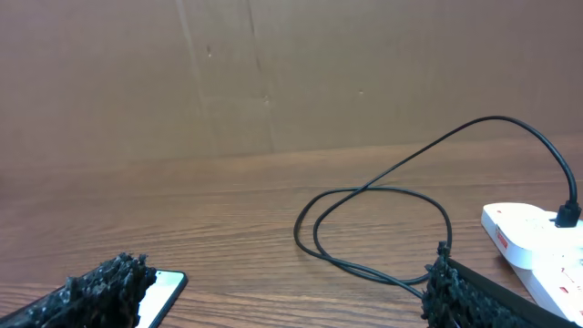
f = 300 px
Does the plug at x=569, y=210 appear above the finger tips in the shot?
Yes.
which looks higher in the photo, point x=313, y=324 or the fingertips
The fingertips are higher in the photo.
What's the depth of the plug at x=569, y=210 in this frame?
9.9 inches, roughly.
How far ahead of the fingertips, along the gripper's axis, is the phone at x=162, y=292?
6.4 inches ahead.
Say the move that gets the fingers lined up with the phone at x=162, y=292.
Translate 5.5 inches to the left and 7.7 inches down.
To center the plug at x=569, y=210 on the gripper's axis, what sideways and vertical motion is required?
In the gripper frame, pointing the fingers straight at the plug at x=569, y=210 calls for a shift of 9.5 inches to the right and 2.8 inches down.
